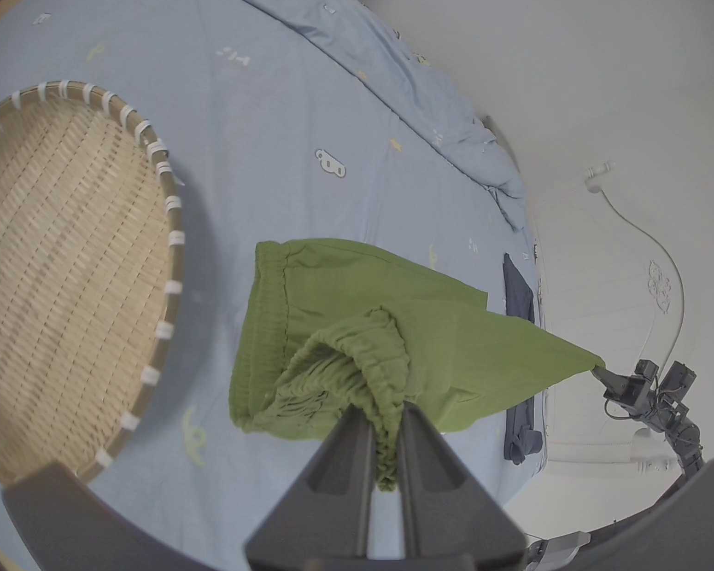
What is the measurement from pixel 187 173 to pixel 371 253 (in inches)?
9.28

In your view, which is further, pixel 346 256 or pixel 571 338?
pixel 571 338

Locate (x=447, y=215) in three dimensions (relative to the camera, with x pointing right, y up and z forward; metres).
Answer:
(0.198, 0.157, 0.493)

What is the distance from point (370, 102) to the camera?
1.340ft

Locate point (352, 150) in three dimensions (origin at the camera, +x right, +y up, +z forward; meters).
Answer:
(-0.011, 0.215, 0.348)

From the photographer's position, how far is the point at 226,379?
0.19 meters

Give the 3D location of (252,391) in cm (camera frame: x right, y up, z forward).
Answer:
(-8.8, -8.7, 18.2)

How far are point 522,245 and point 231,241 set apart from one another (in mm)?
1077

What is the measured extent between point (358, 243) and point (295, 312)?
0.13 metres

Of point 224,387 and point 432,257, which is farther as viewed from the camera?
point 432,257

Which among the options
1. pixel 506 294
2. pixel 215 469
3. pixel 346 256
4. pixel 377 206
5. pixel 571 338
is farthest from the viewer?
pixel 571 338

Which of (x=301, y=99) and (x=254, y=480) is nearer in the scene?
(x=254, y=480)

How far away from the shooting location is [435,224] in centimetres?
45.1

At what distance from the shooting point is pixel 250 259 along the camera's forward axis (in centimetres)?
22.9

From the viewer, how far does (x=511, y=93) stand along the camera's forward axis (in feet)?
3.35

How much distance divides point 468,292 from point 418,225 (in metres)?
0.19

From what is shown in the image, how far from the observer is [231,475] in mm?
172

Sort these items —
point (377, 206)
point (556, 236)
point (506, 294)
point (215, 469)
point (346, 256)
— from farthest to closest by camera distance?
point (556, 236) > point (506, 294) > point (377, 206) > point (346, 256) > point (215, 469)

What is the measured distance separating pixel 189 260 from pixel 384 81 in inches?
21.08

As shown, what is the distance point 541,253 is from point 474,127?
2.522 feet

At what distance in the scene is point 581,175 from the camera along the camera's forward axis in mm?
891

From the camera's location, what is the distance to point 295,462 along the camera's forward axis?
0.21m

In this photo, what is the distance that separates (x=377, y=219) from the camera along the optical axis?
353 millimetres
